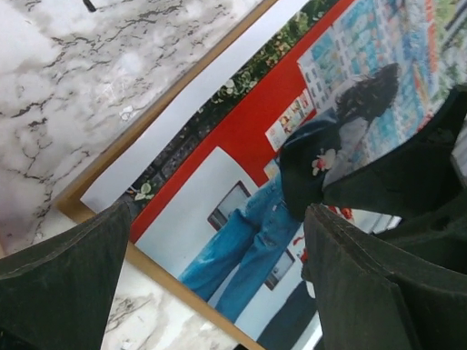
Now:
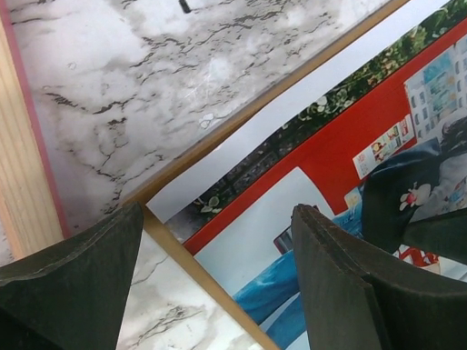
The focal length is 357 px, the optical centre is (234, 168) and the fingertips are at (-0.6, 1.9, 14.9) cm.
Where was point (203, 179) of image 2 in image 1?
[132, 169]
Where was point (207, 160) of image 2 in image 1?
[132, 150]
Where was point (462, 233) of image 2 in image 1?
[367, 186]
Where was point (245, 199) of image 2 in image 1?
[174, 183]
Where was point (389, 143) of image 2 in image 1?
[294, 116]
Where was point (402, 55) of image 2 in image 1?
[291, 37]
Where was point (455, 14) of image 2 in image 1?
out of view
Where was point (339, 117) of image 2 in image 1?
[247, 97]
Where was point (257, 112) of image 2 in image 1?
[173, 100]
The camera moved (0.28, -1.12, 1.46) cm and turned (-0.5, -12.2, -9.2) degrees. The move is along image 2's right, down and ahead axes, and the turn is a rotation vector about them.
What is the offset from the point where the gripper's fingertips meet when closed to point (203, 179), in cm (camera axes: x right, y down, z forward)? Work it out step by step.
In image 1: (132, 169)
Lens distortion: small
With the camera's turn undone = (132, 169) rotated by (0.5, 12.2, 9.2) degrees = (212, 156)
Disparity in y = 156 - 179 = -23 px
Pixels from centre = 156 - 168 = -12 px
Depth = (focal length * move down - pixels from centre * move ahead) / disparity = (357 * (-1.12) - (-12) * 1.46) / (-23) = (-399.84 - (-17.52)) / (-23) = -382.32 / (-23) = 16.6 cm
Right of the camera = (x - centre x) * depth / focal length = (203 - 234) * 16.6 / 357 = -1.4 cm
Down from the camera = (y - centre y) * depth / focal length = (179 - 168) * 16.6 / 357 = 0.5 cm
Offset = (right, down, depth) - fingertips = (-1.4, 0.5, 16.6) - (-0.6, 1.9, 14.9) = (-0.8, -1.4, 1.7) cm
Between the fingers? no
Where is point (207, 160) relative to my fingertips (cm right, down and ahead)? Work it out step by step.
In image 1: (132, 150)
Lens distortion: small
With the camera's turn undone = (132, 150) rotated by (0.5, 12.2, 9.2) degrees = (215, 138)
Disparity in y = 138 - 160 = -22 px
Pixels from centre = 138 - 168 = -30 px
Depth = (focal length * move down - pixels from centre * move ahead) / disparity = (357 * (-1.12) - (-30) * 1.46) / (-22) = (-399.84 - (-43.8)) / (-22) = -356.04 / (-22) = 16.2 cm
Right of the camera = (x - centre x) * depth / focal length = (207 - 234) * 16.2 / 357 = -1.2 cm
Down from the camera = (y - centre y) * depth / focal length = (160 - 168) * 16.2 / 357 = -0.4 cm
Offset = (right, down, depth) - fingertips = (-1.2, -0.4, 16.2) - (-0.6, 1.9, 14.9) = (-0.6, -2.3, 1.3) cm
Between the fingers? no
